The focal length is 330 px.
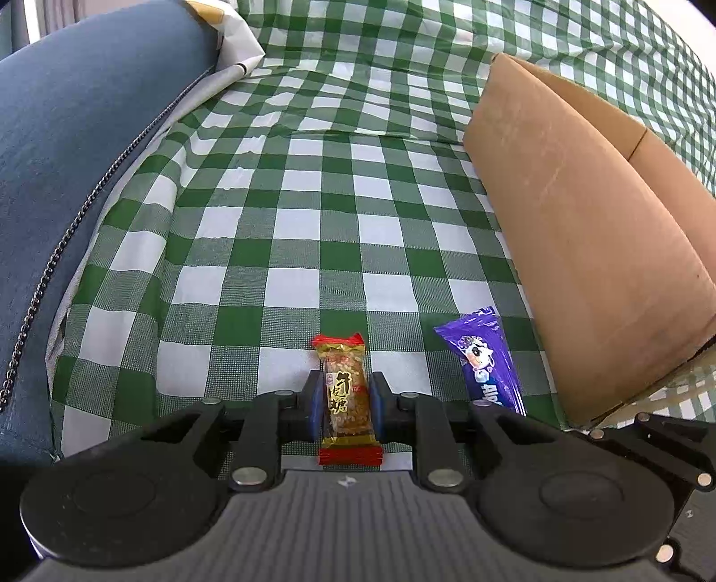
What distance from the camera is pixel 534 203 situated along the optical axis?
219 mm

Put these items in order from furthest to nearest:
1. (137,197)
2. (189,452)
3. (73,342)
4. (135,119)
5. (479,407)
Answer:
(135,119) > (137,197) > (73,342) > (479,407) > (189,452)

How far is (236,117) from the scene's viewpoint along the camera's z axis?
1.074 feet

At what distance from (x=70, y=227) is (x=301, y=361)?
18.4 centimetres

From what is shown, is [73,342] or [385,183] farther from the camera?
[385,183]

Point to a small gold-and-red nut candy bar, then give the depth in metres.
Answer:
[347, 394], 0.140 metres

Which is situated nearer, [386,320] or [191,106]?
[386,320]

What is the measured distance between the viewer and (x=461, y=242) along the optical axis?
0.252 meters

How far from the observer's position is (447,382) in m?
0.178

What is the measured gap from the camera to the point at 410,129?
13.99 inches

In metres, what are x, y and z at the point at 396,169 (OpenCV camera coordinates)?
(0.045, -0.125, 0.304)

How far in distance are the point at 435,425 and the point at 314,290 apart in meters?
0.134

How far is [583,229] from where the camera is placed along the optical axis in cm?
16.6

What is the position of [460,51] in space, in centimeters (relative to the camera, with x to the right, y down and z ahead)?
(18.7, -41.4, 42.1)

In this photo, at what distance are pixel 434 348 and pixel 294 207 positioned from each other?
0.476 feet

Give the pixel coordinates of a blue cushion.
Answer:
(67, 157)

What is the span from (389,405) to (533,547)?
0.068 m

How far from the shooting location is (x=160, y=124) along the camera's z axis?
10.93 inches

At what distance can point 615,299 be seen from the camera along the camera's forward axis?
139 millimetres
